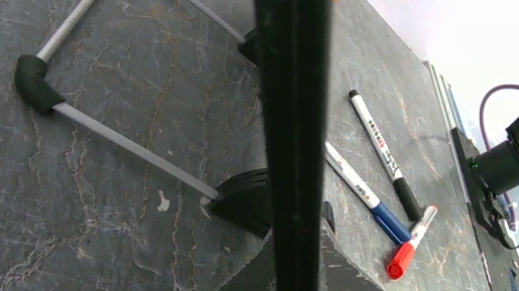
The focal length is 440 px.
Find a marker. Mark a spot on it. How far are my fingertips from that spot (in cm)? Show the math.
Where the fingertips would meet: pixel (300, 224), depth ≈ 14.9 cm
Marker: pixel (380, 147), depth ≈ 41.2 cm
Ahead = object depth - fingertip depth = 41.2 - 14.9 = 26.3 cm
Right of the fingertips ≈ 7.2 cm
Down from the fingertips ≈ -4.0 cm
Distance = √(ahead² + right² + down²) = √(26.3² + 7.2² + (-4.0)²) = 27.6 cm
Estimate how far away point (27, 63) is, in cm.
17.9
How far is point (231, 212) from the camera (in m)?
0.224
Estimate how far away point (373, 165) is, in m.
0.395
